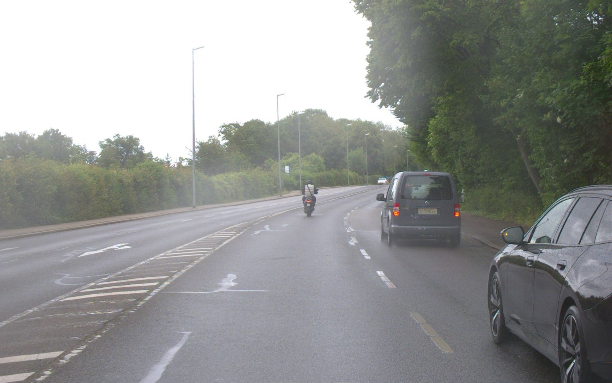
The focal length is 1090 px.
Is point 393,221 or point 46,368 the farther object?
point 393,221

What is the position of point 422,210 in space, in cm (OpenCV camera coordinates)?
(277, 53, 2544)

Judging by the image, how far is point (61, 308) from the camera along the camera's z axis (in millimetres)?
12908

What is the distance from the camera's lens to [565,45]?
90.0 feet

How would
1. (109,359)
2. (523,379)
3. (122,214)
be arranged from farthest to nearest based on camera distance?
(122,214)
(109,359)
(523,379)

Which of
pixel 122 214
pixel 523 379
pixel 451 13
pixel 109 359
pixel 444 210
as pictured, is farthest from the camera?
pixel 122 214

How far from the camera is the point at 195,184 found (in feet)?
241

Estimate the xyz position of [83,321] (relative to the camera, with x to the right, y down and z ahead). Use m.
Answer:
(-2.39, 1.44, 11.82)

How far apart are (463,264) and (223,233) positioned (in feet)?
39.4

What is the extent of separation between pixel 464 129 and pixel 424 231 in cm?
2033

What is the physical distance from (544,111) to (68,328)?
20544 mm

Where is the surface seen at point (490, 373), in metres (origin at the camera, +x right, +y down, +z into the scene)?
(1.49, 1.48, 8.76)

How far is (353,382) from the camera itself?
8467mm

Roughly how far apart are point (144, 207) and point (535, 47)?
105ft

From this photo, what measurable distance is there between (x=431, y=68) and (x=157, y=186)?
27391 millimetres

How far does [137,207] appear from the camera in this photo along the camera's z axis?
191ft

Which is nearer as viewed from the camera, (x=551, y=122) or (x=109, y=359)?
(x=109, y=359)

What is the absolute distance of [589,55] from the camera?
27001 millimetres

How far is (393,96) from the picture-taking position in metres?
67.4

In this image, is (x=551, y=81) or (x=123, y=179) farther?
(x=123, y=179)

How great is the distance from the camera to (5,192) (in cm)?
3843

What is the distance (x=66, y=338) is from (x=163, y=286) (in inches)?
210

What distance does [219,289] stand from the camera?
1531 centimetres
